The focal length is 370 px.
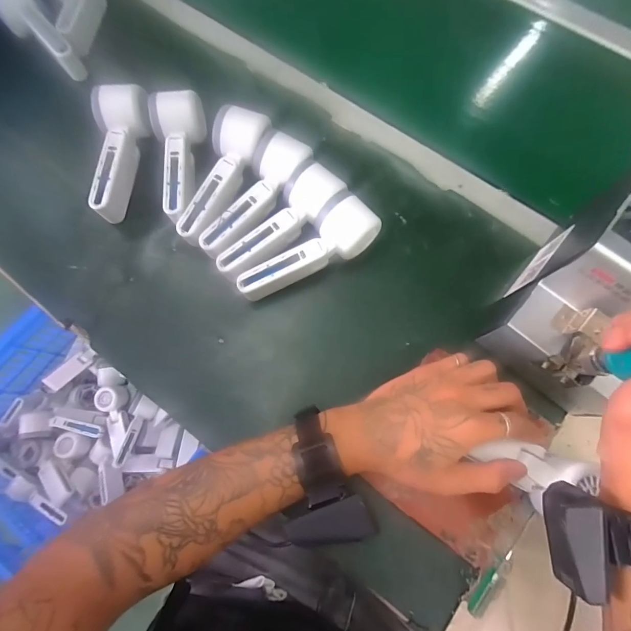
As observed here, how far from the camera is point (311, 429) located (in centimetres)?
30.9

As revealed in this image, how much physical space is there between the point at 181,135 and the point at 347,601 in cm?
58.1

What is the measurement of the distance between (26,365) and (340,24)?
0.84 metres

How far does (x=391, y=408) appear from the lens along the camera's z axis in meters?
0.31

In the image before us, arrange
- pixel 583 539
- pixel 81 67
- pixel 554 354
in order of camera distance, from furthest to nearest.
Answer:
pixel 81 67, pixel 554 354, pixel 583 539

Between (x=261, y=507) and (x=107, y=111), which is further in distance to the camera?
(x=107, y=111)

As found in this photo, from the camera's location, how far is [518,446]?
0.31 m

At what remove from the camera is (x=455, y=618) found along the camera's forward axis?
327mm

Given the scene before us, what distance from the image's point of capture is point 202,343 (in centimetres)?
39.9

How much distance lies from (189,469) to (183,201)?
10.73 inches

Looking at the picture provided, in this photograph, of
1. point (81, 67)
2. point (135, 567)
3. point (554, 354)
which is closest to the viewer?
point (135, 567)

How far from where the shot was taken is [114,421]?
78.0 centimetres

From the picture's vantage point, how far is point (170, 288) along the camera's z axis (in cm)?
42.0

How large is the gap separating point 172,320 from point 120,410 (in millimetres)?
501

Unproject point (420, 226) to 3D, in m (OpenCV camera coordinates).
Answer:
(0.123, -0.105, 0.432)

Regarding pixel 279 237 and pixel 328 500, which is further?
pixel 279 237

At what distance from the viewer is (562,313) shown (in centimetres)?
32.1

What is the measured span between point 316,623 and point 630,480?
0.36 meters

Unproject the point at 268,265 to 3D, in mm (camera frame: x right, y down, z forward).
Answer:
(-49, -52, 379)

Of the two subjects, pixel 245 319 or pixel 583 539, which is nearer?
pixel 583 539

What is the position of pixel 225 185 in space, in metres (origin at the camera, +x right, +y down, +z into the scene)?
(-0.099, -0.142, 0.402)

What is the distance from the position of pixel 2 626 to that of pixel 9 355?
2.015 ft

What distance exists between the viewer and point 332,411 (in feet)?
1.07
